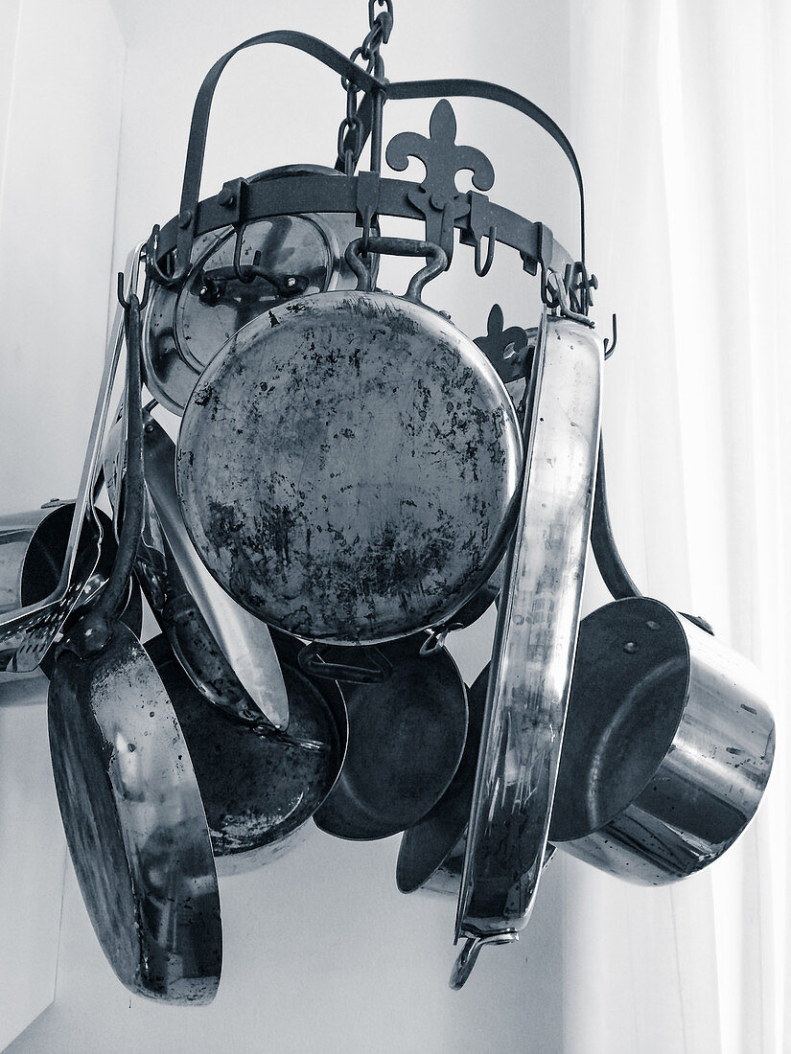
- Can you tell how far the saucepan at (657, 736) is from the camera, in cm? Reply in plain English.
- Along the camera's viewing axis, the saucepan at (657, 736) is 116.5 centimetres out.
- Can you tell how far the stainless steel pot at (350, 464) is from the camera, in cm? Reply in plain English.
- Along the camera's viewing axis, the stainless steel pot at (350, 464) is 94.7 centimetres out.
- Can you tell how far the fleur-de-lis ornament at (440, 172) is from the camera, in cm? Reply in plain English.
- Along the camera's viewing axis, the fleur-de-lis ornament at (440, 172) is 101.1 centimetres out.
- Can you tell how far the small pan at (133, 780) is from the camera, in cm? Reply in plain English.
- Along the camera's viewing axis, the small pan at (133, 780) is 94.9 centimetres out.
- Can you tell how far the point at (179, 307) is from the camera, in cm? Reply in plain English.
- Along the camera's viewing axis, the point at (179, 307) is 119.7 centimetres out.
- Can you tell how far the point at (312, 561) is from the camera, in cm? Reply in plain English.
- Along the camera's viewing axis, the point at (312, 561) is 94.4 centimetres out.
